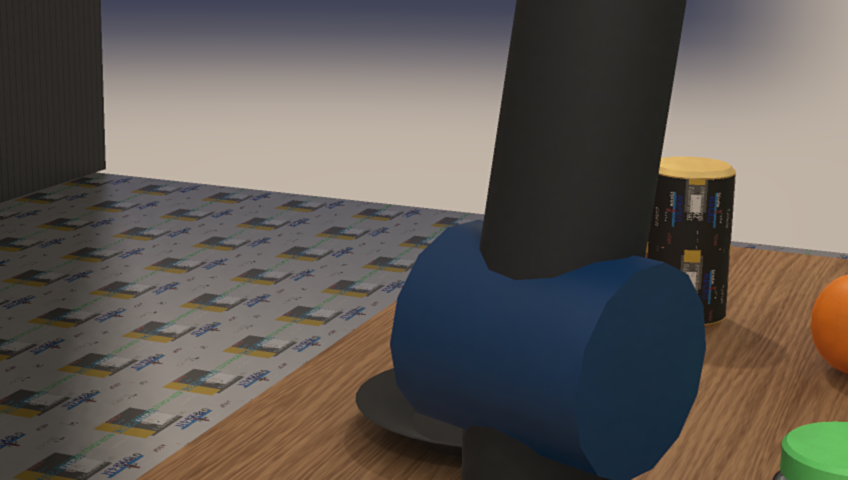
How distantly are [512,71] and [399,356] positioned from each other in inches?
4.99

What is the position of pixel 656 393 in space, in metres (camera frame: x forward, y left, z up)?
(0.625, -0.094, -0.062)

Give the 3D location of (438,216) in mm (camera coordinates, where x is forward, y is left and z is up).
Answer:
(5524, -52, 84)

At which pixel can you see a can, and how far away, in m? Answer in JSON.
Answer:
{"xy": [695, 226], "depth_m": 1.154}

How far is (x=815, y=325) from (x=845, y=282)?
3.6cm

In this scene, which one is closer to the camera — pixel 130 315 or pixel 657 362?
pixel 657 362

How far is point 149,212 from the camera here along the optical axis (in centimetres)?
549.4

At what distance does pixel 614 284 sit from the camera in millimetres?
594

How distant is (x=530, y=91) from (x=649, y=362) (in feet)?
0.385

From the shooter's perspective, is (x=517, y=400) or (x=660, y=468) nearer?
(x=517, y=400)

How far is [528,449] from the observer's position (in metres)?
0.623

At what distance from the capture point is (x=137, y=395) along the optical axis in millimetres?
3692

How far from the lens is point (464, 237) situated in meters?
0.650

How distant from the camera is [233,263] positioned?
15.935 ft

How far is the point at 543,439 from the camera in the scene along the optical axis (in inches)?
23.90

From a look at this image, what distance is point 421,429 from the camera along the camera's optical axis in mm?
955

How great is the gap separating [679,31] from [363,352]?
0.538 meters

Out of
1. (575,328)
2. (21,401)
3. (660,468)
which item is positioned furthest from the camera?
(21,401)
